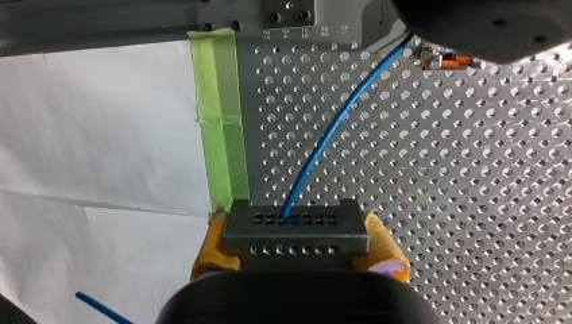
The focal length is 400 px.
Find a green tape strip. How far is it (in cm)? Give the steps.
Pixel: (213, 45)
Opposite edges: (199, 122), (241, 117)
Span in pixels = √((241 − 199)² + (122 − 117)²) = 42 px
Real span ≈ 4.9 cm
Distance from the camera = focal length × real span ÷ span in pixels = 400 × 4.9 ÷ 42 = 46.7 cm
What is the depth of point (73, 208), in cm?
54.7
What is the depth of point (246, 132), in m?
0.454
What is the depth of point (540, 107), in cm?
38.6
